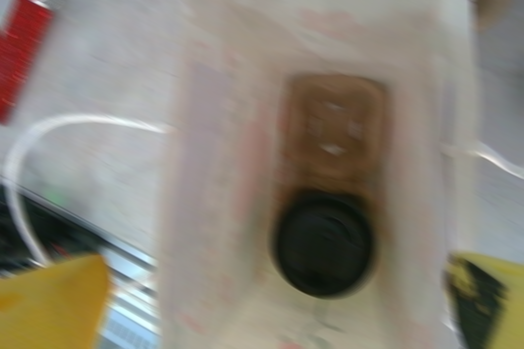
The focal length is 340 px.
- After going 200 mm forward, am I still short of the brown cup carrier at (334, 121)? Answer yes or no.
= Yes.
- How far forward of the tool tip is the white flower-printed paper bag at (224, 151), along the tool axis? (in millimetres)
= 126
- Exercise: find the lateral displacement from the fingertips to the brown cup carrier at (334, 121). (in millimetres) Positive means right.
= 68
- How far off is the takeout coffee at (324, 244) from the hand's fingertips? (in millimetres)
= 198
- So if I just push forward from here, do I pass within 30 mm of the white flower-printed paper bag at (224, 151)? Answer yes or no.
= No.
